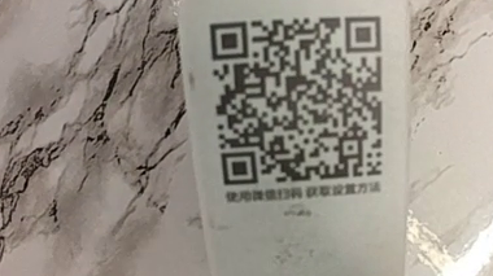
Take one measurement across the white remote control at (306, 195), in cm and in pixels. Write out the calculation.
Actual span: about 3.3 cm
Endpoints: (200, 195), (406, 195)
Span in the image = 406 - 200 = 206 px
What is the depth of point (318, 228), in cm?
6.9
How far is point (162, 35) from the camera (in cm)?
14.4
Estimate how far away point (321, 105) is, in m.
0.064
